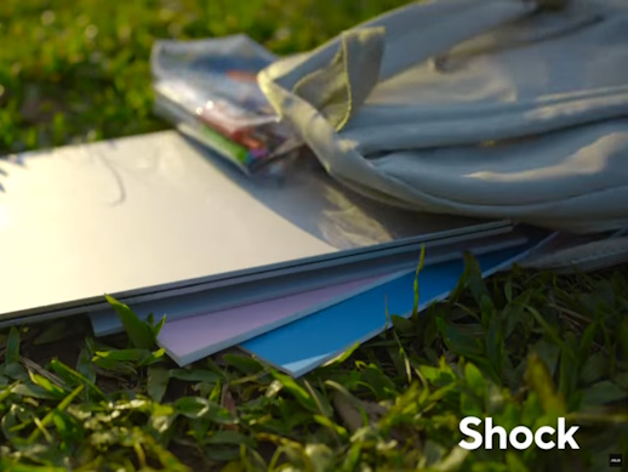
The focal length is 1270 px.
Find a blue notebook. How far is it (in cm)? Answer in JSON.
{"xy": [364, 314], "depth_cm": 62.2}
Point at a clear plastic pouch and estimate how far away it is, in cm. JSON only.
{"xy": [221, 100], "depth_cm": 74.5}
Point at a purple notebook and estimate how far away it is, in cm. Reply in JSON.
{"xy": [252, 319], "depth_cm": 61.8}
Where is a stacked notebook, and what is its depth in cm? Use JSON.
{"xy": [210, 248], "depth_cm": 64.6}
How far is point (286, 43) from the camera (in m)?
0.904
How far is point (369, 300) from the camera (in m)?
0.632
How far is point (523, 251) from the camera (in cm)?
65.6
